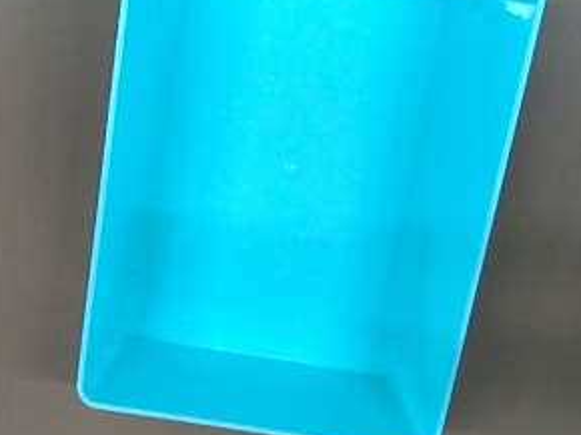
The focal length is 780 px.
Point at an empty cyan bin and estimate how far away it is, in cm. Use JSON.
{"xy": [115, 181], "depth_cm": 50.2}
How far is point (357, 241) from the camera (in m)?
0.582
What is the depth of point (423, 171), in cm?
56.4
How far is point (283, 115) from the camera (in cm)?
56.2
